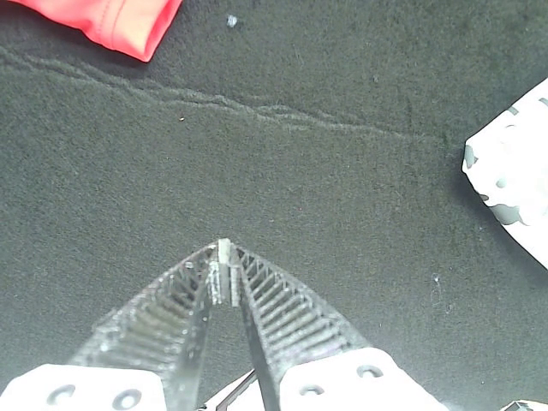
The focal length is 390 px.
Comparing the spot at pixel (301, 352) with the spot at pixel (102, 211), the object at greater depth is the spot at pixel (102, 211).
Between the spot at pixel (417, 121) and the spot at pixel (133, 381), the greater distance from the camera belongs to the spot at pixel (417, 121).
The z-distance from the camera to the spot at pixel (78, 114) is 11.8in.
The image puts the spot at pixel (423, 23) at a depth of 10.4in.
